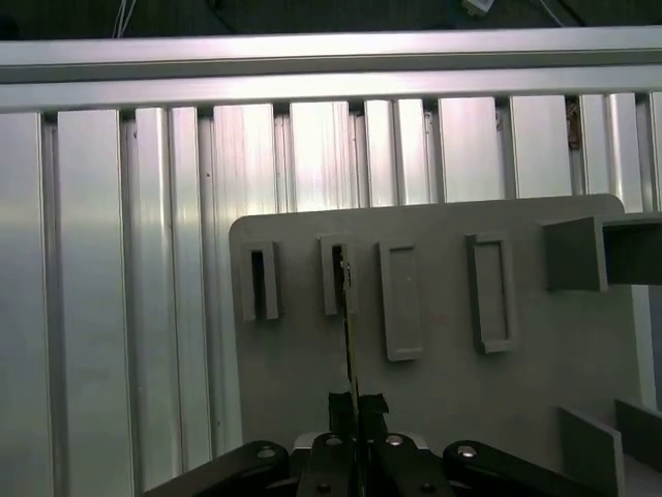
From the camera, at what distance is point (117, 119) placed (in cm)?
21.1

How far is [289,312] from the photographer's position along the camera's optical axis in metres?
0.203

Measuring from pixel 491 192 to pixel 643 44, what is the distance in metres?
0.121

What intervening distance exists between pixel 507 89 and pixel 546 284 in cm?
10.7

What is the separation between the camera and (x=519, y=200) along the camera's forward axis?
0.691 feet

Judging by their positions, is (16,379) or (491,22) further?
(491,22)

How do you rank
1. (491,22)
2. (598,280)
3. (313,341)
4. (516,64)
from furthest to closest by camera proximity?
(491,22) → (516,64) → (313,341) → (598,280)

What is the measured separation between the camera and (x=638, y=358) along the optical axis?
0.717 feet

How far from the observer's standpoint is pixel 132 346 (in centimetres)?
20.9

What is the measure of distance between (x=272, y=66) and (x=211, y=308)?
0.132 meters

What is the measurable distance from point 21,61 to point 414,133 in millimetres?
207

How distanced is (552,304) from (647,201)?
0.280 feet

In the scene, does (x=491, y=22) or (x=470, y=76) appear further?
(x=491, y=22)

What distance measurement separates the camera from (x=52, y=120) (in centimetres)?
21.4

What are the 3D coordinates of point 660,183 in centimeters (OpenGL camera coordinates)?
(18.2, 3.8, -22.3)

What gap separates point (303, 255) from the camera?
0.204 m

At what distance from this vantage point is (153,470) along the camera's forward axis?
20.6 cm

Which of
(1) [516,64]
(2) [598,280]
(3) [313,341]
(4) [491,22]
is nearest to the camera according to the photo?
(2) [598,280]

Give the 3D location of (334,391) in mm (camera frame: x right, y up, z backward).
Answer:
(2, -68, -202)

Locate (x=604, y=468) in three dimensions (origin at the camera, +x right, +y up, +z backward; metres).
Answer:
(0.121, -0.094, -0.178)

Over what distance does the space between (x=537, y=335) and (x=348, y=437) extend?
0.136 metres

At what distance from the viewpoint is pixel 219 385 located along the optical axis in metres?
0.210

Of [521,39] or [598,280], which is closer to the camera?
[598,280]
